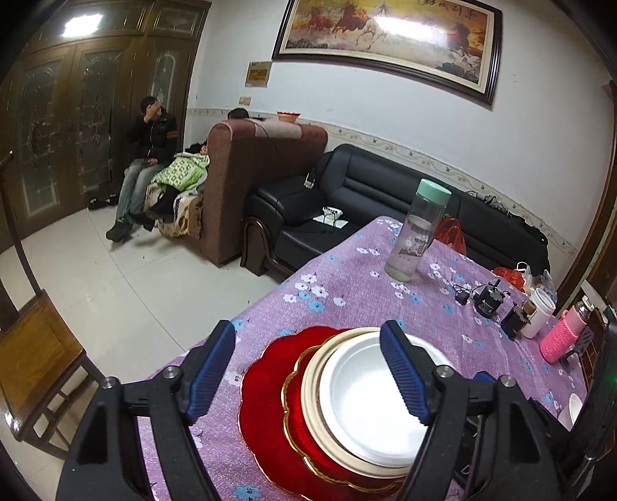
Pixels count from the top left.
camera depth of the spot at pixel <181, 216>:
140.4 cm
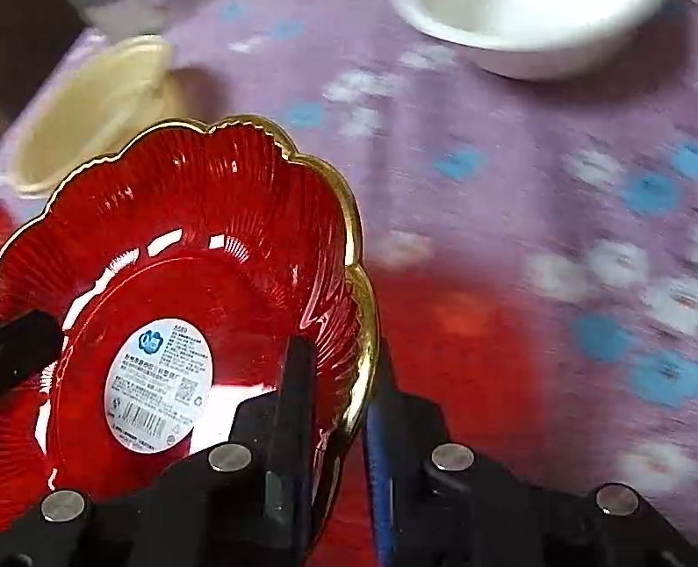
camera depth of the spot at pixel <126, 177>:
17.9 cm
